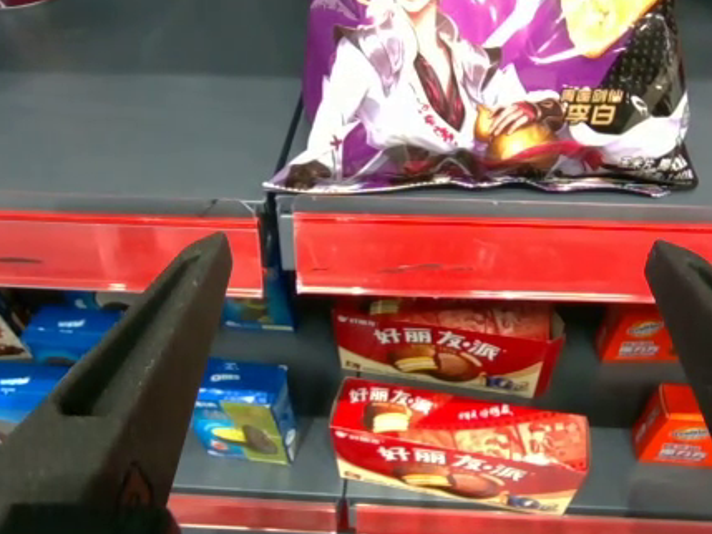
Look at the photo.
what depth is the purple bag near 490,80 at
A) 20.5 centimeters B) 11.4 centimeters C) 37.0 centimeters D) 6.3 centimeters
A)
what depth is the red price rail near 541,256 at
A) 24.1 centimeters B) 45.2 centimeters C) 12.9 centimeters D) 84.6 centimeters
A)
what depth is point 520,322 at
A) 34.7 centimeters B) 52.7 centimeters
B)
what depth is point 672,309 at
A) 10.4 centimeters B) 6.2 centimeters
A)
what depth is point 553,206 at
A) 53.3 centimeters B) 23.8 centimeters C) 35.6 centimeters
B)
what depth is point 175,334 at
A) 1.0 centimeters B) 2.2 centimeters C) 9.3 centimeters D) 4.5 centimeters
C)
